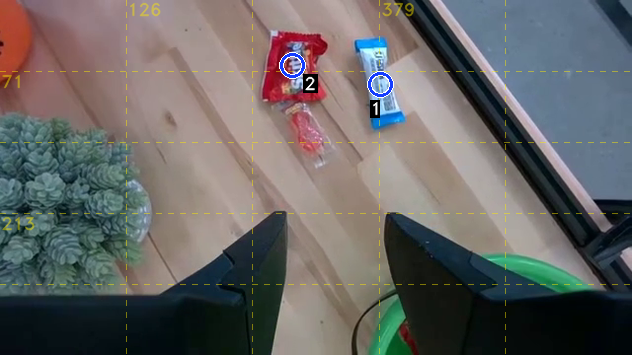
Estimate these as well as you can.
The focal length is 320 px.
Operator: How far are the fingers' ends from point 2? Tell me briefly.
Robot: Distance from the fingertips to point 2: 25.6 cm.
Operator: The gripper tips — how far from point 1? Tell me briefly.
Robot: Distance from the fingertips to point 1: 24.8 cm.
